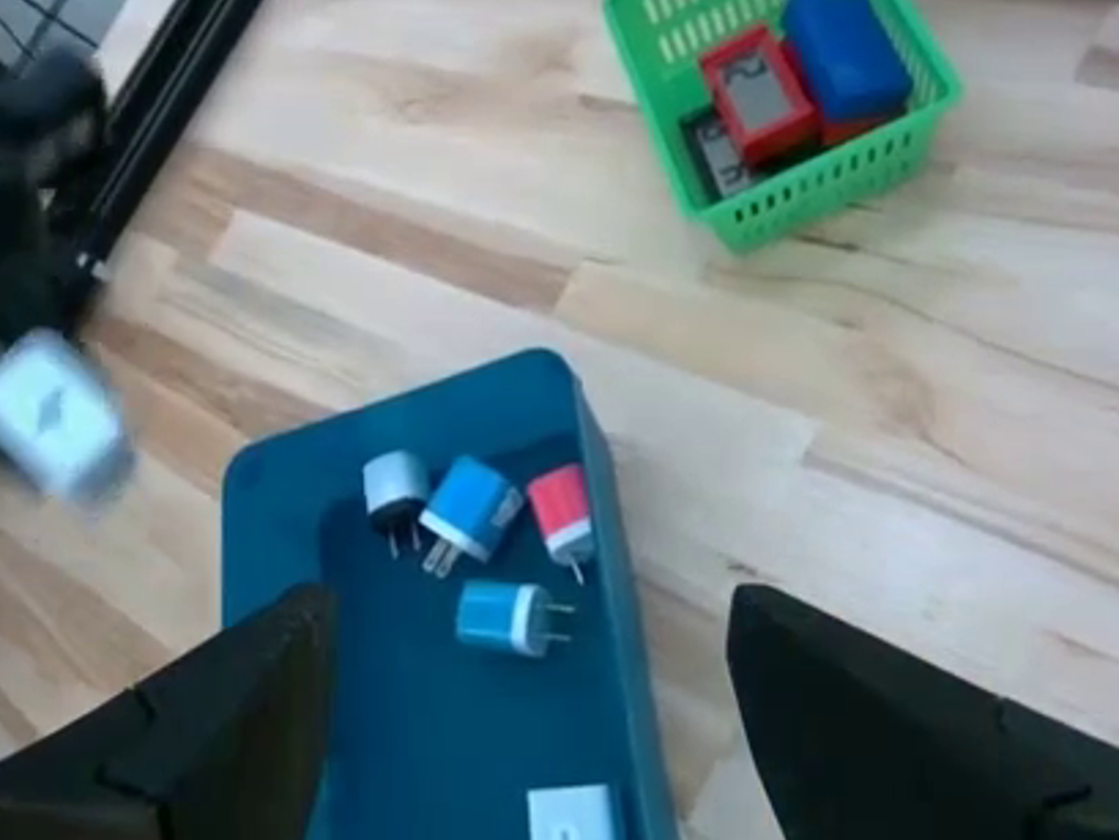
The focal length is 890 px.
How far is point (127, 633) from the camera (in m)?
0.534
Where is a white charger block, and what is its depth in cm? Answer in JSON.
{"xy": [47, 411], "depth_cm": 25.1}
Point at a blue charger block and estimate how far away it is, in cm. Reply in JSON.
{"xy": [849, 61], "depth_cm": 37.9}
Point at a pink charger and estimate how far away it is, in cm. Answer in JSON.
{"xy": [556, 491], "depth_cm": 39.5}
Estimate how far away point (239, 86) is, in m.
0.660
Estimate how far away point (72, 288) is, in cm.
65.9
